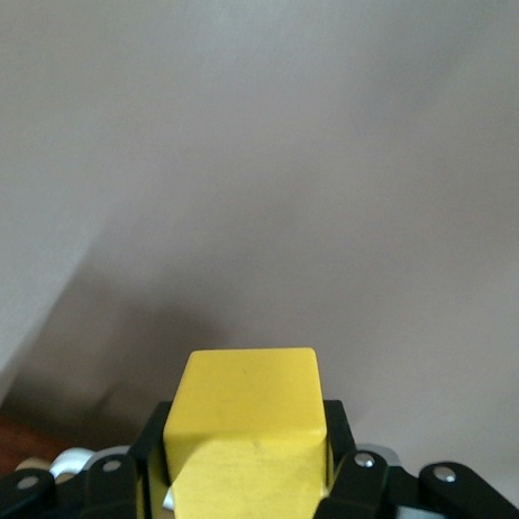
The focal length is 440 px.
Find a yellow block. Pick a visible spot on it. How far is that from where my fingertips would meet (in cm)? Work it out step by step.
Where the fingertips would meet: at (249, 421), depth ≈ 16.4 cm
Yellow block: at (246, 430), depth ≈ 12.3 cm
Ahead = object depth - fingertip depth = 12.3 - 16.4 = -4.1 cm
Right of the fingertips ≈ 0.2 cm
Down from the fingertips ≈ -1.2 cm
Straight-line distance = √(ahead² + right² + down²) = √((-4.1)² + 0.2² + (-1.2)²) = 4.3 cm
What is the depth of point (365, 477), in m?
0.107
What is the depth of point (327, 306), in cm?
44.1
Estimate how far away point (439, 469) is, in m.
0.108
